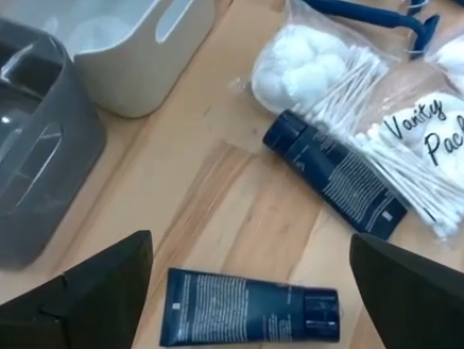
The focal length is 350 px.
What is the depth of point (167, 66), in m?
0.239
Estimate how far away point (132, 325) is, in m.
0.091
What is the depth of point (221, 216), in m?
0.230
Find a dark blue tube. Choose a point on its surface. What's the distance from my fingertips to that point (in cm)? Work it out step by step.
Where the fingertips would meet: pixel (252, 246), depth ≈ 11.0 cm
Dark blue tube: pixel (225, 310), depth ≈ 19.6 cm
Ahead = object depth − fingertip depth = 19.6 − 11.0 = 8.6 cm
Right of the fingertips ≈ -0.7 cm
Down from the fingertips ≈ 5.1 cm
Distance = √(ahead² + right² + down²) = √(8.6² + (-0.7)² + 5.1²) = 10.0 cm
